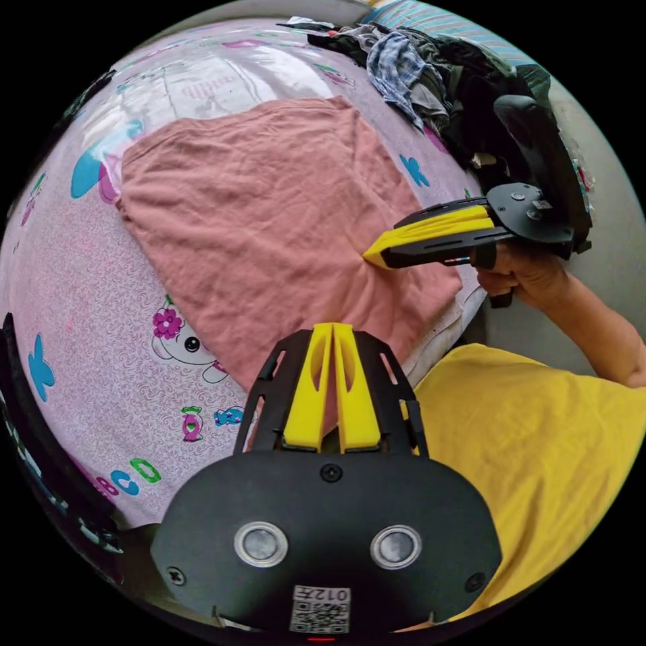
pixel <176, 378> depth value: 13.1 centimetres
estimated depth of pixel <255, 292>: 15.3 centimetres
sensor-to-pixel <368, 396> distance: 7.6 centimetres
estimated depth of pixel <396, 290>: 21.1 centimetres
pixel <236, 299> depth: 14.7 centimetres
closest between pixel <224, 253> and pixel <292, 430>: pixel <292, 430>
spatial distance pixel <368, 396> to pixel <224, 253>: 15.3 centimetres
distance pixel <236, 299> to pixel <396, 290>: 17.1 centimetres
